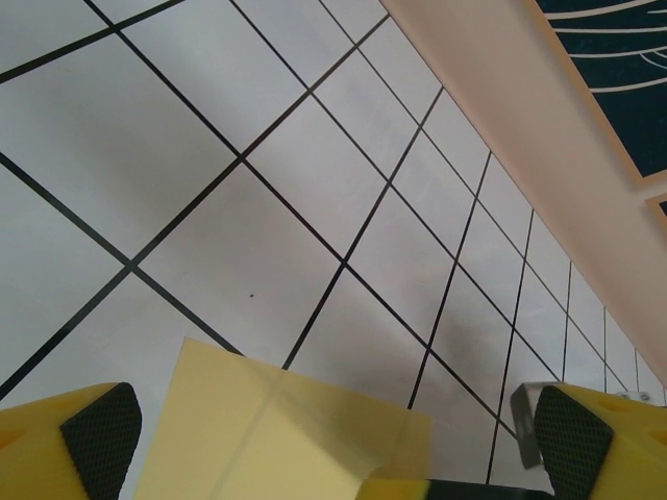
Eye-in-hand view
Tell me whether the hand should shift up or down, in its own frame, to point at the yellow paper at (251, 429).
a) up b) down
b
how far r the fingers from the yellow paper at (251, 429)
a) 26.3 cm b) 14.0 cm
b
